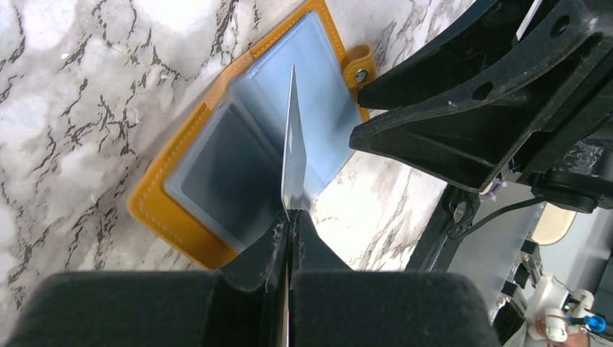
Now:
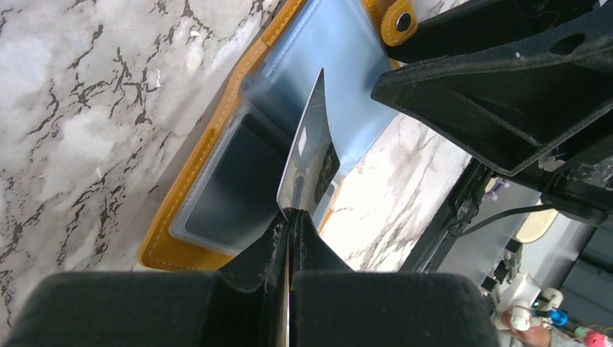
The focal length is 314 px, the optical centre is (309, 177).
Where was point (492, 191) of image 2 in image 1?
[490, 192]
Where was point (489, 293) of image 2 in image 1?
[511, 299]
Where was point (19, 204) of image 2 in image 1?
[28, 229]
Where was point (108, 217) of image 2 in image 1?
[103, 237]
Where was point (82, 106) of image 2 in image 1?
[74, 144]
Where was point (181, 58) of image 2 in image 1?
[155, 98]
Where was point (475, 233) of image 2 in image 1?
[479, 236]
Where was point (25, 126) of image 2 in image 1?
[30, 164]
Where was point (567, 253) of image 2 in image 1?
[598, 252]
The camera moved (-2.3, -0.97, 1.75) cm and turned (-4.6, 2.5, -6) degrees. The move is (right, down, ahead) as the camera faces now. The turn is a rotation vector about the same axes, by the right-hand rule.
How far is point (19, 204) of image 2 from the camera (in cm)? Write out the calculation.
In image 1: (28, 229)
Lens distortion: small
With the camera's turn undone = (28, 229) rotated by (4.6, -2.5, 6) degrees = (2, 174)
Disparity in y = 174 - 204 = -30 px
Pixels from centre = 174 - 177 = -3 px
Depth = (focal length · move down - pixels from centre · move ahead) / disparity = (314 · (-0.97) - (-3) · 1.75) / (-30) = (-304.58 - (-5.25)) / (-30) = -299.33 / (-30) = 10.0 cm
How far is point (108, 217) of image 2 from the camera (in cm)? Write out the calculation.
In image 1: (103, 237)
Lens distortion: small
With the camera's turn undone = (103, 237) rotated by (4.6, -2.5, 6) degrees = (81, 190)
Disparity in x = 81 - 108 = -27 px
Pixels from centre = 81 - 309 = -228 px
Depth = (focal length · move right - pixels from centre · move ahead) / disparity = (314 · (-2.3) - (-228) · 1.75) / (-27) = (-722.2 - (-399)) / (-27) = -323.2 / (-27) = 12.0 cm
